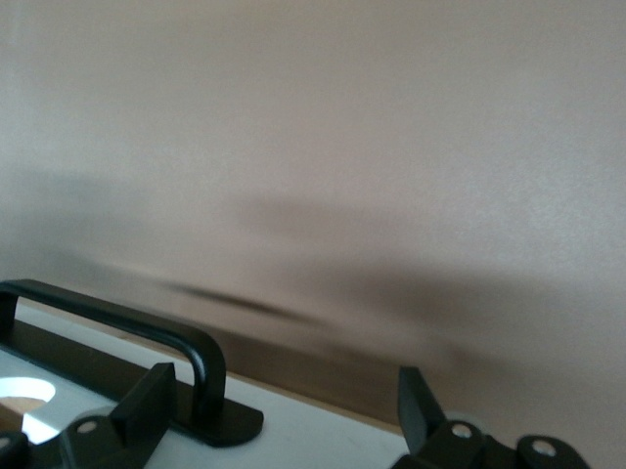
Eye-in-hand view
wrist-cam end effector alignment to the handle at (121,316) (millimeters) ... 83 left and 18 up
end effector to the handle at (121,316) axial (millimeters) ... 22
